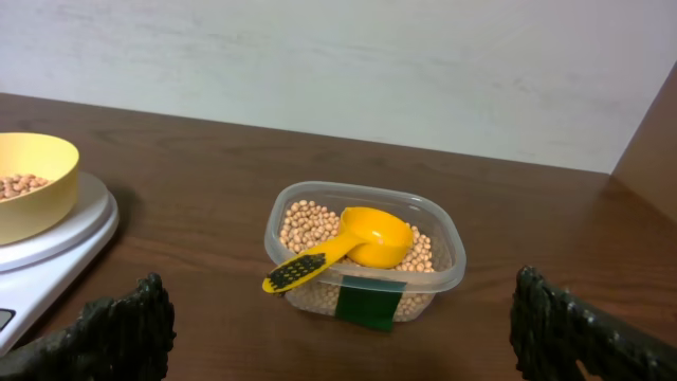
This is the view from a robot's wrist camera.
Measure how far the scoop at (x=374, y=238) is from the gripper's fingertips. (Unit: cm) 19.2
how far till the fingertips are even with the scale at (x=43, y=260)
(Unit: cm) 14.8
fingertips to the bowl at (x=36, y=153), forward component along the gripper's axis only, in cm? 22.1
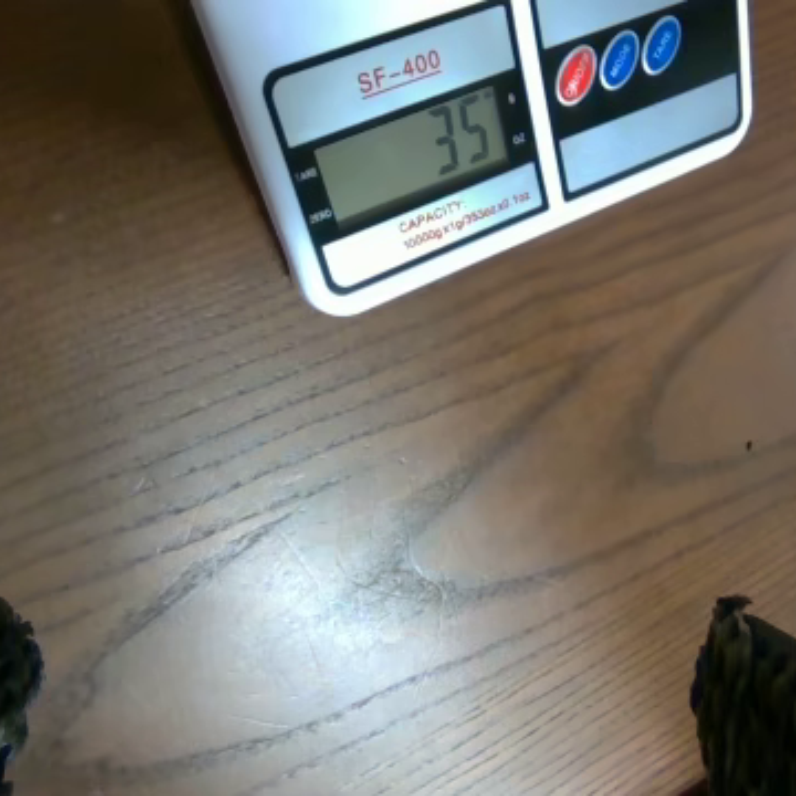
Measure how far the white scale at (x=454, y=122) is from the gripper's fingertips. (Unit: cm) 13.7
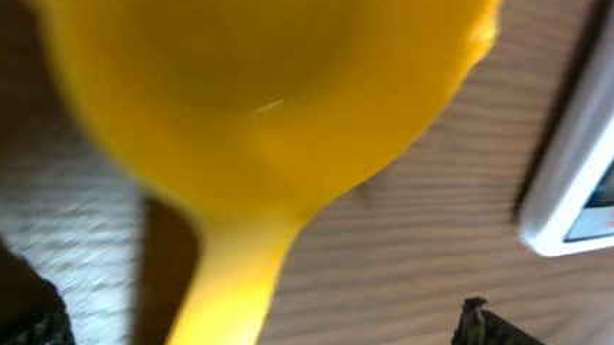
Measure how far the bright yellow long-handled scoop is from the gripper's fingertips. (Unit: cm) 5.9
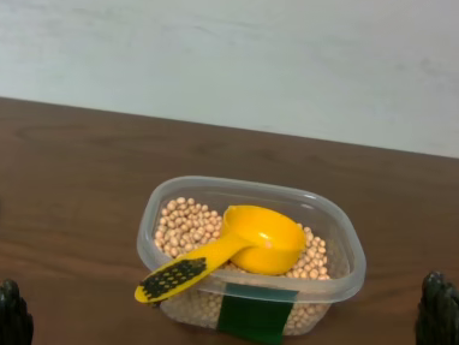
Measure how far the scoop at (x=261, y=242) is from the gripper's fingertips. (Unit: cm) 18.9
